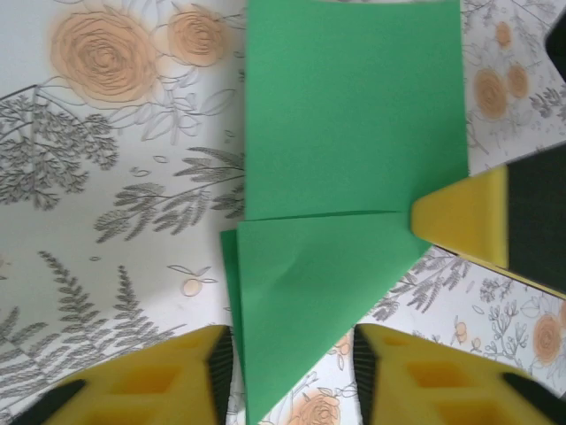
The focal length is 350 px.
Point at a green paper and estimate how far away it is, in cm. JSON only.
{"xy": [356, 119], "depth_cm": 14.8}
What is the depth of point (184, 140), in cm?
15.6
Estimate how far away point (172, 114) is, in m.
0.154
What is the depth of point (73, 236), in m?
0.135
